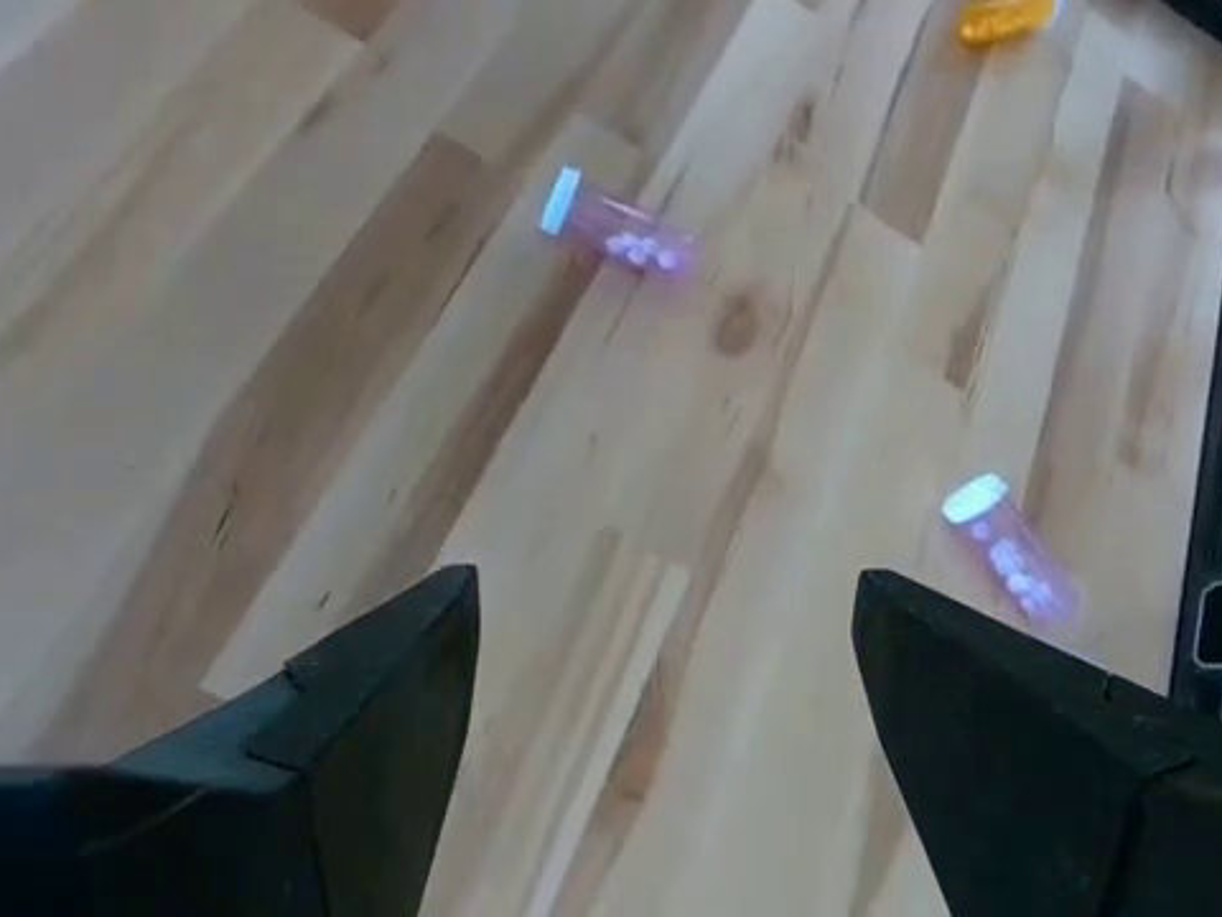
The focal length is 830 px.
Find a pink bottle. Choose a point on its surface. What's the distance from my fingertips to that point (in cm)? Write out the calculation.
Where the fingertips would meet: at (684, 609), depth ≈ 11.0 cm
Pink bottle: at (589, 217), depth ≈ 35.1 cm
Ahead = object depth - fingertip depth = 35.1 - 11.0 = 24.1 cm
Right of the fingertips ≈ -1.8 cm
Down from the fingertips ≈ -12.4 cm
Total distance = sqrt(ahead^2 + right^2 + down^2) = sqrt(24.1^2 + (-1.8)^2 + (-12.4)^2) = 27.2 cm
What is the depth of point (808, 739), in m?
0.309
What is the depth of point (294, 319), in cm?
29.9
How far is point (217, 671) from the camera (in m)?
0.257
